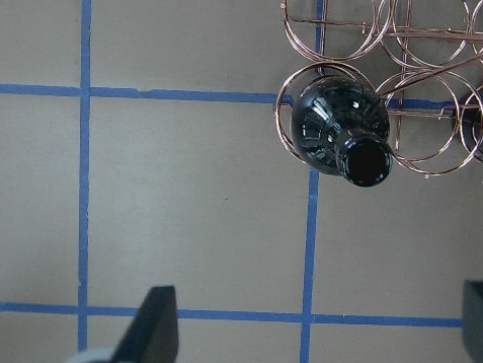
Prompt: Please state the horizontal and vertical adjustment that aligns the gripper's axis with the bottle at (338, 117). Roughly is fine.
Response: Right 3 cm; up 4 cm

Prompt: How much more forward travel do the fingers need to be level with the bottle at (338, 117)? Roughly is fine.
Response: 17 cm

